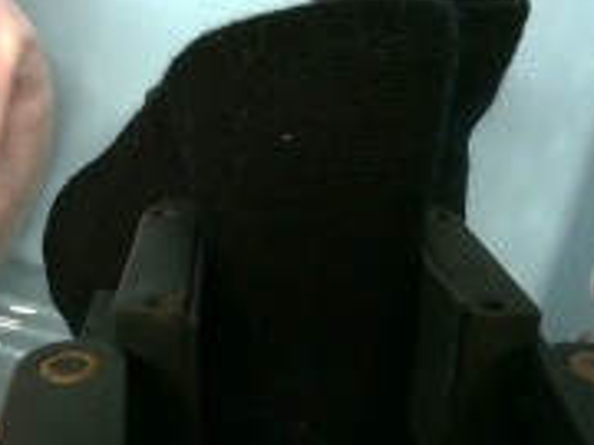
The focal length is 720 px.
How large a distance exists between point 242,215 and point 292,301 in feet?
0.040

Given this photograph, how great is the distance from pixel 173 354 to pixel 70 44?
9.4 centimetres

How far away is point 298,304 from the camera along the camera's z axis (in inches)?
3.47

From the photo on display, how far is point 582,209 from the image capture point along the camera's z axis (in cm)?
15.4

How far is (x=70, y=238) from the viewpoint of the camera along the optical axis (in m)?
0.137

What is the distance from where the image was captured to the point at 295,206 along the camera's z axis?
0.085 metres

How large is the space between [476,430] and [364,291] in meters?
0.020

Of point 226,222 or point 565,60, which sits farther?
point 565,60

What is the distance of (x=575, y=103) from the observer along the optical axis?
0.155 metres

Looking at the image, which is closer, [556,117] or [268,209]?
[268,209]

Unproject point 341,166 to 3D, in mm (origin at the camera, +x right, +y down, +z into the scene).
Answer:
(5, -7, 84)

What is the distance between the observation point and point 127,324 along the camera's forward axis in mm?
75

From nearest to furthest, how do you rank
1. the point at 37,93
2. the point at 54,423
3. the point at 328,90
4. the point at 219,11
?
the point at 54,423 < the point at 328,90 < the point at 37,93 < the point at 219,11

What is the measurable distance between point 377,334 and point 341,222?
1.5 cm

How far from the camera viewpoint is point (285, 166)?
0.278ft

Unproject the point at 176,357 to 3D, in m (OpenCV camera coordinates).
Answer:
(-0.013, 0.014, 0.076)

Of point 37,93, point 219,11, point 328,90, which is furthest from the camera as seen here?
point 219,11

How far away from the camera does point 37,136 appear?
0.122 m

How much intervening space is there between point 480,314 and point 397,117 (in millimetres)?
24

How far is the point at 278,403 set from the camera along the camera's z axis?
0.091 metres

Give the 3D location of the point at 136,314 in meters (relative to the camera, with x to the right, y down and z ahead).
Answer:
(-0.017, 0.010, 0.075)

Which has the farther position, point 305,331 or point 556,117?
point 556,117

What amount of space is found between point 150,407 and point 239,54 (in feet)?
0.136
